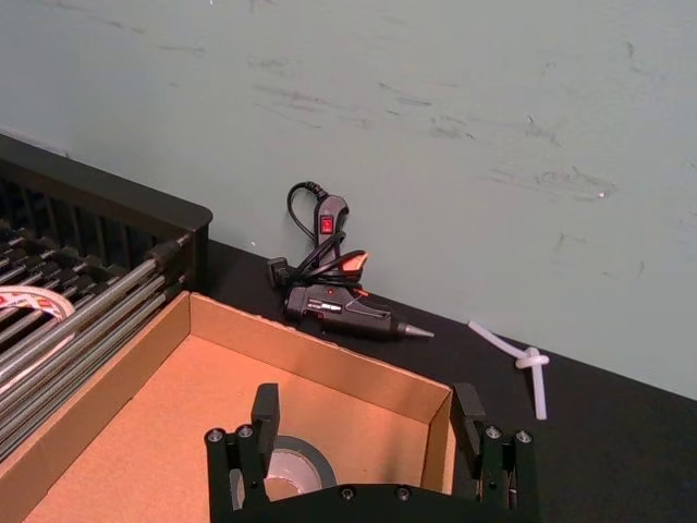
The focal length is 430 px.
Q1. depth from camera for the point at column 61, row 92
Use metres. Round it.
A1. About 0.40 m.

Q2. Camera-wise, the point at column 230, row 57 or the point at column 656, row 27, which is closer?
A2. The point at column 656, row 27.

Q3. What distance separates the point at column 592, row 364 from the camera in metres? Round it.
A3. About 0.38 m.

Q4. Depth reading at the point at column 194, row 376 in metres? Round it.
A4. About 0.29 m.

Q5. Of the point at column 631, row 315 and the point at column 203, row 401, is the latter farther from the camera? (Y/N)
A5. N.

